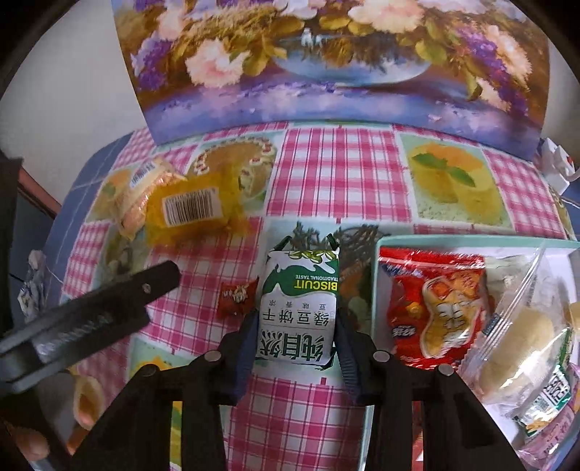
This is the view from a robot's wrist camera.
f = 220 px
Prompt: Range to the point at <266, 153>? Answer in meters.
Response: 0.219 m

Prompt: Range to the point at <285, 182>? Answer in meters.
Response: 0.197 m

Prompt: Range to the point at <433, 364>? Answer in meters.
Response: 0.086 m

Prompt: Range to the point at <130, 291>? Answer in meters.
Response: 0.067 m

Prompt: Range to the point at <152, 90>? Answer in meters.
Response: 0.204 m

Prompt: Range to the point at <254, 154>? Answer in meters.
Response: 0.221 m

